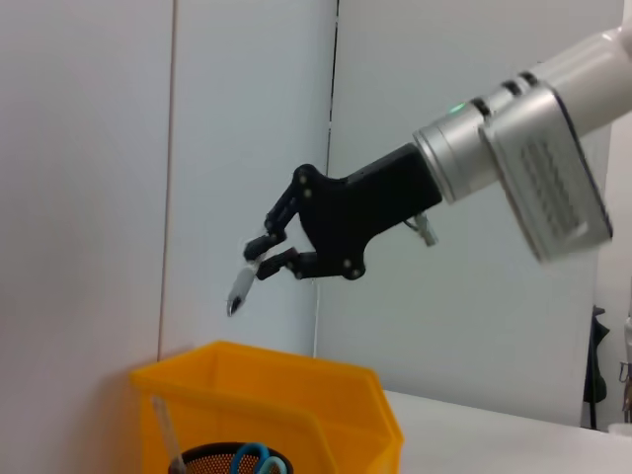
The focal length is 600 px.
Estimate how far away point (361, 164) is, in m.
0.92
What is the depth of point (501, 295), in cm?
85.5
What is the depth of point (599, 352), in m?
2.47
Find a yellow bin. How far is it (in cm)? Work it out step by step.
Location: (332, 409)
Endpoints: (141, 407), (389, 407)
Apparent size = 389 - 141 = 248 px
Real size ~ 22.8 cm
Depth = focal length * real size / apparent size = 600 * 22.8 / 248 = 55.2 cm
